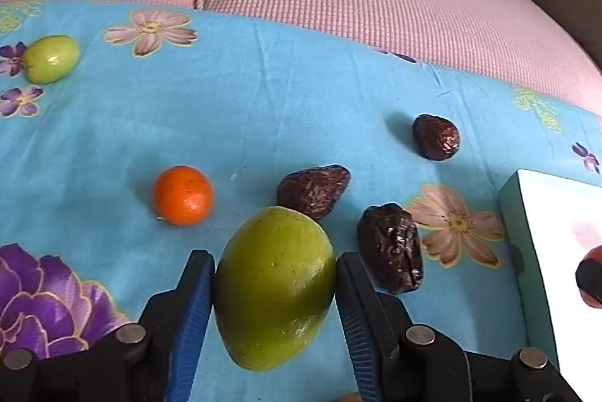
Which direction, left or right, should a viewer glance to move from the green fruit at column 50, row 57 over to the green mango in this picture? right
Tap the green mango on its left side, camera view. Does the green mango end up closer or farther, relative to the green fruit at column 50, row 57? farther
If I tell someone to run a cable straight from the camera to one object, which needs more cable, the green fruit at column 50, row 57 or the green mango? the green fruit
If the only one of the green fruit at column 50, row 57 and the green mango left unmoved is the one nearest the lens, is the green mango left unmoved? yes
